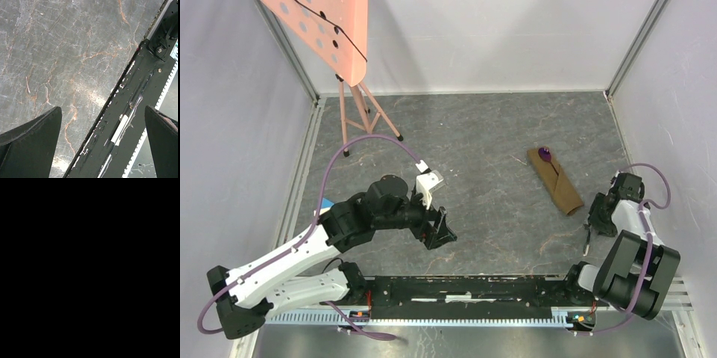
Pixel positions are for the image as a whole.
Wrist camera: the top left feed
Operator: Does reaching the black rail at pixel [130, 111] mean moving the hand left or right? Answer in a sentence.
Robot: Aligning the TCP with the black rail at pixel [130, 111] requires a shift to the right.
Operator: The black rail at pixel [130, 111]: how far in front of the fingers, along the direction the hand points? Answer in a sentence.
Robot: Along the tool axis, the black rail at pixel [130, 111] sits beyond the tool tip by 12.7 cm.
